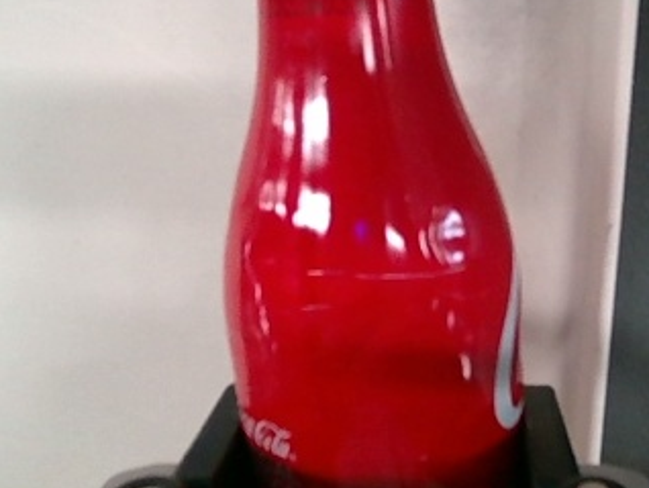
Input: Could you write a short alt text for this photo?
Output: A glossy red Coca-Cola bottle stands upright in front of a pale background.
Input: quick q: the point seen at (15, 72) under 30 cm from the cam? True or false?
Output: true
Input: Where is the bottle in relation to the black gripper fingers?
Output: The bottle is between the two black gripper fingers.
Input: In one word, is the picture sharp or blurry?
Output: Blurry
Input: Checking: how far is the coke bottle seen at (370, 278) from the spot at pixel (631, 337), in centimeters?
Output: 11.2 cm
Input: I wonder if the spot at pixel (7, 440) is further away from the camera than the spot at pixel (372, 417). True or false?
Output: true
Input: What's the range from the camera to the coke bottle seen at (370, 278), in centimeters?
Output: 10.9 cm
